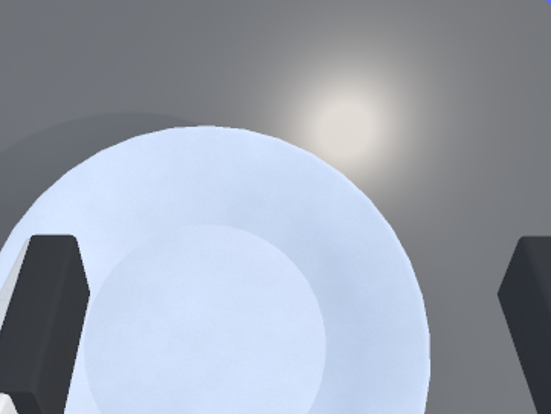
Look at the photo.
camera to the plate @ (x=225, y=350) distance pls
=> 29.5 cm
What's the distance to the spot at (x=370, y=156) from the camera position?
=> 33.2 cm
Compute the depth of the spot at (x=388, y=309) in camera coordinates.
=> 29.7 cm
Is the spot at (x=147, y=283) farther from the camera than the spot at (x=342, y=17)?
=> nope
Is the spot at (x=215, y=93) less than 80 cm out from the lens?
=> yep
